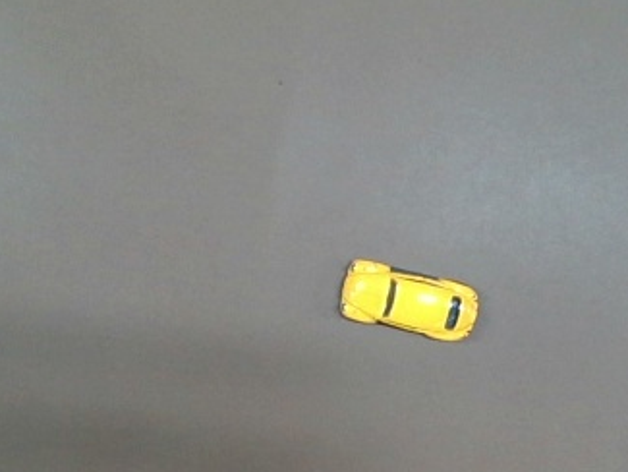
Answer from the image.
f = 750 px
Can I get the width of the car at pixel (437, 308)?
about 4.5 cm
How long do you think the car at pixel (437, 308) is?
about 10.7 cm
